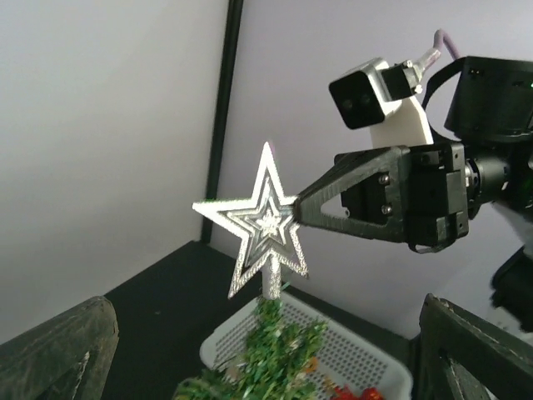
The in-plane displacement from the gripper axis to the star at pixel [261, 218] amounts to 0.6 cm left and 2.4 cm down.
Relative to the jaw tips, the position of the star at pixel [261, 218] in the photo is higher.
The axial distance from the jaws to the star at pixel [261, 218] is 10.3 cm.
